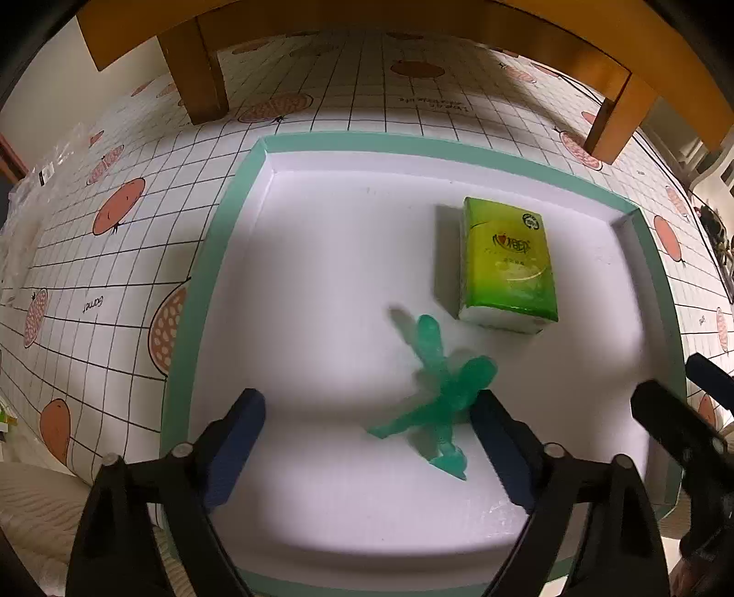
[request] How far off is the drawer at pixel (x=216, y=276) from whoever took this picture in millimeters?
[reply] Depth: 129mm.
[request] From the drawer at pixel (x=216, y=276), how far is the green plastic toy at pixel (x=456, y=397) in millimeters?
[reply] They're about 130mm apart.
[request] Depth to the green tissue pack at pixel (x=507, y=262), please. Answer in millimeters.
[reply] Approximately 121mm.
